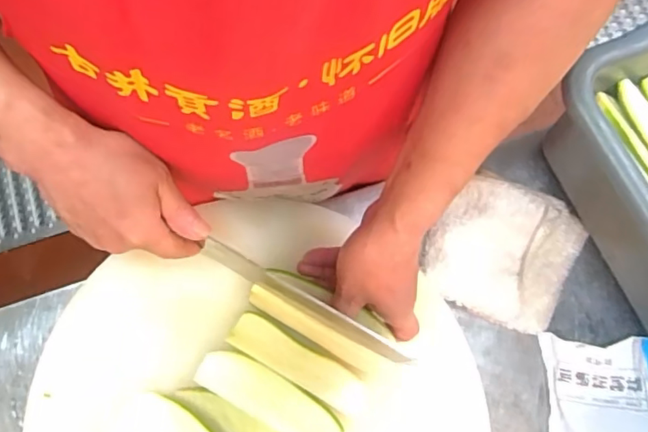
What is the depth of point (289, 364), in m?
0.491
